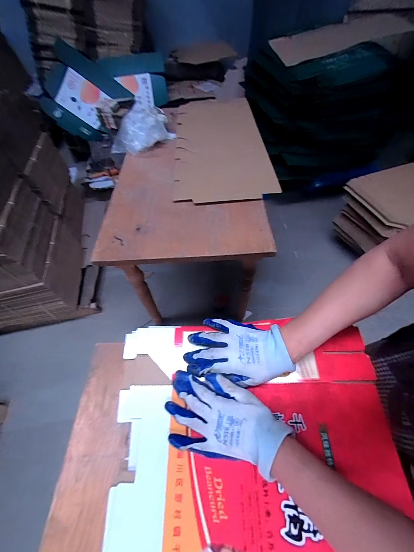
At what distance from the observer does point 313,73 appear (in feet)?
4.626

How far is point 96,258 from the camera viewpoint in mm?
726

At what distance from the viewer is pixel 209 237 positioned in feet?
2.500

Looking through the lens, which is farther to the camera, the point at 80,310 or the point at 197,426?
the point at 80,310

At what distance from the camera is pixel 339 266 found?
5.086ft

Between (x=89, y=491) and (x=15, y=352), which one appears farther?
(x=15, y=352)

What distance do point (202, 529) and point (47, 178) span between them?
65.16 inches

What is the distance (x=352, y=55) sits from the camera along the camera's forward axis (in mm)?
1408

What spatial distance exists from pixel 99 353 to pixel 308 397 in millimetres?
461

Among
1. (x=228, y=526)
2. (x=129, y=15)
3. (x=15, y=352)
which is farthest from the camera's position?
(x=129, y=15)

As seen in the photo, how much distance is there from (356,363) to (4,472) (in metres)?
1.533

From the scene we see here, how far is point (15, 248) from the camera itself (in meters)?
1.020

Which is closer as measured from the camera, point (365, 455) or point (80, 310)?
point (365, 455)

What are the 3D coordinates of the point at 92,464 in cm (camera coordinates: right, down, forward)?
(-21.8, 35.9, 43.7)

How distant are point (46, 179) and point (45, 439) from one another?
1384mm

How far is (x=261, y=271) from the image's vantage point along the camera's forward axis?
1576mm

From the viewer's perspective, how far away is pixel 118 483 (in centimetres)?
34.2

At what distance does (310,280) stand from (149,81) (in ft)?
6.625

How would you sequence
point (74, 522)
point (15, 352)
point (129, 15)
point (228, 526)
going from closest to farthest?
point (228, 526), point (74, 522), point (15, 352), point (129, 15)

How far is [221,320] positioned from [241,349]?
69 millimetres

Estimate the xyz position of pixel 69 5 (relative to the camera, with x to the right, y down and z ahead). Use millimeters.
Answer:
(-875, -1722, 1462)

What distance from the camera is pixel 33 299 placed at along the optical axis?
3.919 feet

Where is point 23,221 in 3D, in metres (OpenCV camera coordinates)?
(-0.892, -0.262, 1.115)
